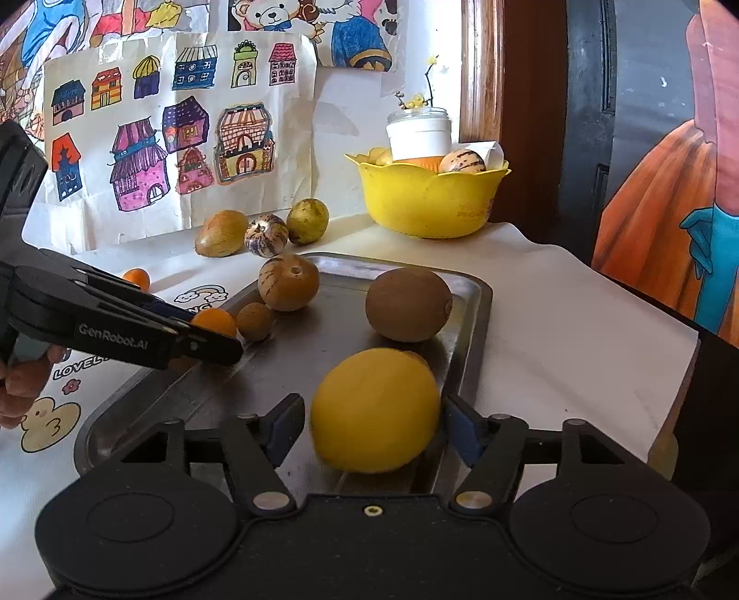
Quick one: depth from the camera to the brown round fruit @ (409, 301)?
22.7 centimetres
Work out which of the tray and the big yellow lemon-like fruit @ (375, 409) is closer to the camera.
the big yellow lemon-like fruit
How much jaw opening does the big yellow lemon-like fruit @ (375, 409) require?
4.8 centimetres
